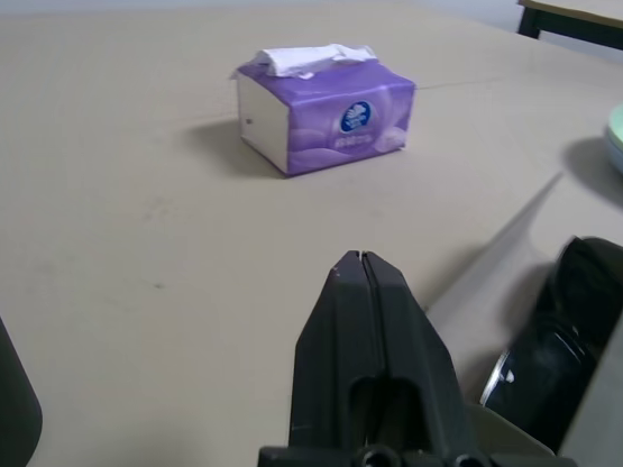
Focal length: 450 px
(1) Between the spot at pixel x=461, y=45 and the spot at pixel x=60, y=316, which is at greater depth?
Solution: spot at pixel x=461, y=45
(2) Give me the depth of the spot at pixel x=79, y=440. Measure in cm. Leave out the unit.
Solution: 17.7
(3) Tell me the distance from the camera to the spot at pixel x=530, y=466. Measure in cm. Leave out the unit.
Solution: 5.9
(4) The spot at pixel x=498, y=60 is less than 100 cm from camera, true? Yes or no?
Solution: Yes
